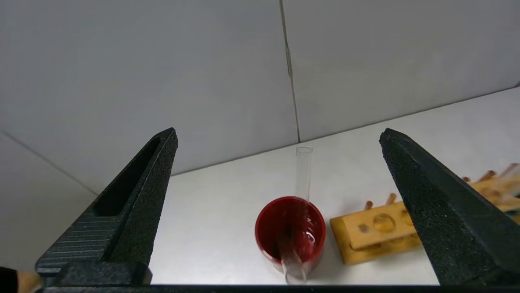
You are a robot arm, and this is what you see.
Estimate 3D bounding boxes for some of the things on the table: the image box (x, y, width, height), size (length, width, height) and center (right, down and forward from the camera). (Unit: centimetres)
- red cup: [255, 197, 71, 77]; [8.1, 7.7, 8.6]; [4.4, 12.2, 34.5] cm

